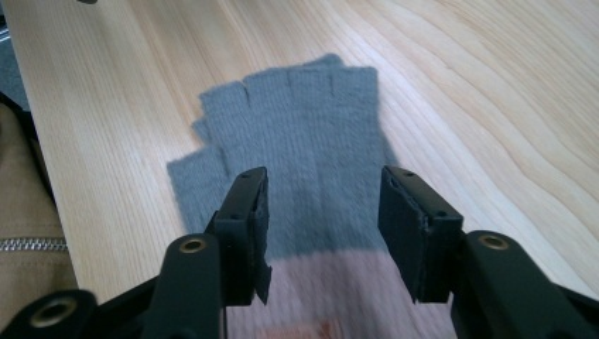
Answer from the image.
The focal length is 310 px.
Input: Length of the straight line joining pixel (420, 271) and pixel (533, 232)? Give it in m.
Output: 0.113
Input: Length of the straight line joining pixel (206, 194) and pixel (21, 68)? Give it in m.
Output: 0.164
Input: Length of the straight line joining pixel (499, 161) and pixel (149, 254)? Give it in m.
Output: 0.188
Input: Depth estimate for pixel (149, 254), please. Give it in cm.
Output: 15.7
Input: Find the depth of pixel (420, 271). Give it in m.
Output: 0.072
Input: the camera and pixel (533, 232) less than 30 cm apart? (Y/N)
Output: Y
